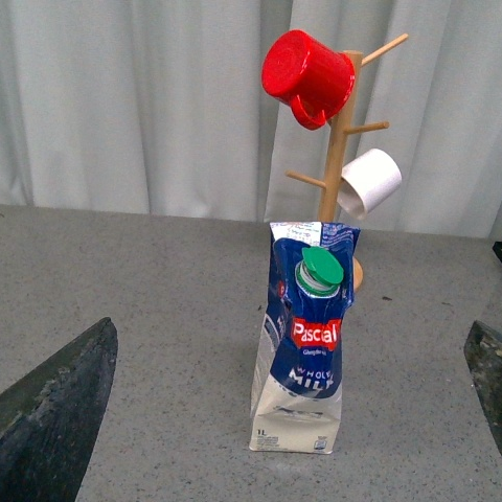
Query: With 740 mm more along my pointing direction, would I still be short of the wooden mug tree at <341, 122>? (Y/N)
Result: N
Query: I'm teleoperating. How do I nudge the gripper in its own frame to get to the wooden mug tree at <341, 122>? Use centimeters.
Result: The TCP reaches the wooden mug tree at <341, 122> after a tool-frame translation of 9.4 cm to the right, 3.6 cm down and 40.2 cm forward.
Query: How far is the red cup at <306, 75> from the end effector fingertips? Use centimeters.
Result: The fingertips are 35.0 cm from the red cup at <306, 75>.
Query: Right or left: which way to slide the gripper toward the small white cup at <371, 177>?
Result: I'd say right.
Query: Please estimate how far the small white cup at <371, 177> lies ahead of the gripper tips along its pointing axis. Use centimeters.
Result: The small white cup at <371, 177> is 41.3 cm ahead.
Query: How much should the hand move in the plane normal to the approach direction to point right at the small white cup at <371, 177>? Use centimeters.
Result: To line the gripper up with the small white cup at <371, 177> in its own frame, it should move 14.0 cm to the right and 10.3 cm down.
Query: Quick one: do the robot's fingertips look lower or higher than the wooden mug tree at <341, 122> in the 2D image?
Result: The robot's fingertips are lower in the 2D image.
